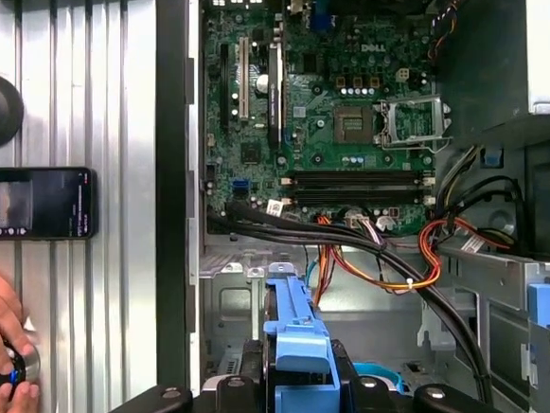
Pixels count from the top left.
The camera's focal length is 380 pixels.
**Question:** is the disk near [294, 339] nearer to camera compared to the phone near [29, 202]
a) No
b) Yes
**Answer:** b

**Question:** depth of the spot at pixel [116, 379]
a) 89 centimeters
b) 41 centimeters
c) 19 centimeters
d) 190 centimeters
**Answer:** b

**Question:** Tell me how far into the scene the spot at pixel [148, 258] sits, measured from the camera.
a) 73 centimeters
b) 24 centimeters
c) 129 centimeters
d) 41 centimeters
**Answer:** d

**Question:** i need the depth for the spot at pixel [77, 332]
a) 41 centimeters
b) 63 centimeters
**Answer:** a

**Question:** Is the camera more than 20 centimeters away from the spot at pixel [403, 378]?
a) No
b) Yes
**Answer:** b

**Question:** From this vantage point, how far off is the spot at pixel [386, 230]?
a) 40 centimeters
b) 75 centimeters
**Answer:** a

